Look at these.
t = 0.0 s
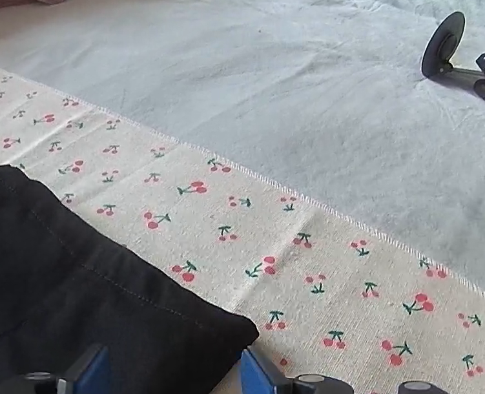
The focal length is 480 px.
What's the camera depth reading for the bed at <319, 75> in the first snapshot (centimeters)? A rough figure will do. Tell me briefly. 40 centimetres, roughly.
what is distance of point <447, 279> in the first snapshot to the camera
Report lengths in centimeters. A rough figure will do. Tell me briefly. That's 22 centimetres.
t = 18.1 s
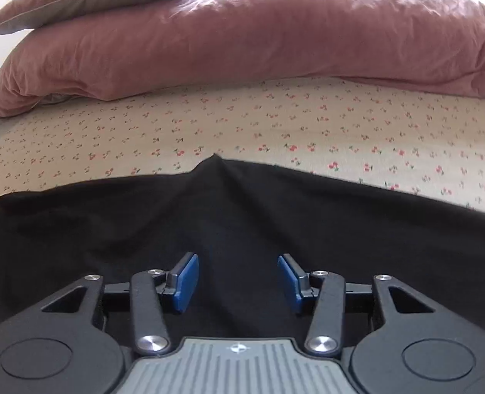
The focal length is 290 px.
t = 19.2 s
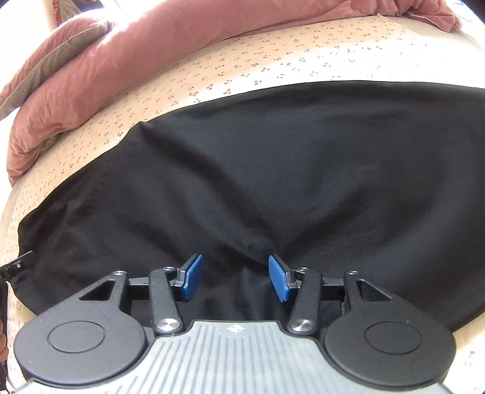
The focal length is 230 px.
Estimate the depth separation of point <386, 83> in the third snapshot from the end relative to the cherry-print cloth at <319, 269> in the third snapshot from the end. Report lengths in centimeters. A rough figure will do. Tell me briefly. Close to 17 centimetres.
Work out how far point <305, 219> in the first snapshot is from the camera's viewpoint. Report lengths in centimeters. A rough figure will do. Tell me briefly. 25 centimetres, roughly.
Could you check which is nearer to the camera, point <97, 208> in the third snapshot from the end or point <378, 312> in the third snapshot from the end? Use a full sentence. The nearer one is point <378, 312> in the third snapshot from the end.
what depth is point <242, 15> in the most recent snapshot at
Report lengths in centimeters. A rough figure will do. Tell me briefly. 35 centimetres or so.
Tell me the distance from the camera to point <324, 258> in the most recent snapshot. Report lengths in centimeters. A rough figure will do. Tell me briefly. It's roughly 13 centimetres from the lens.
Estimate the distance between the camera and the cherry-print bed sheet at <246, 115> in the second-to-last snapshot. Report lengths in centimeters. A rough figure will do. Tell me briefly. Estimated at 39 centimetres.
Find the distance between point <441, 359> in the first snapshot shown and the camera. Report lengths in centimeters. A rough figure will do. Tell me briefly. Close to 19 centimetres.
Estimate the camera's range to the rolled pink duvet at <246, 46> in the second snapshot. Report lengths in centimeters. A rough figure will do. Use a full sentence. The camera is 44 centimetres from the rolled pink duvet at <246, 46> in the second snapshot.
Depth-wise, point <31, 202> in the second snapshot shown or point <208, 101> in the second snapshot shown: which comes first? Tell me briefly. It's point <31, 202> in the second snapshot shown.
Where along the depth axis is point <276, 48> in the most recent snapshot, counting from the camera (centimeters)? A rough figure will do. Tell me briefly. I'd say 28 centimetres.
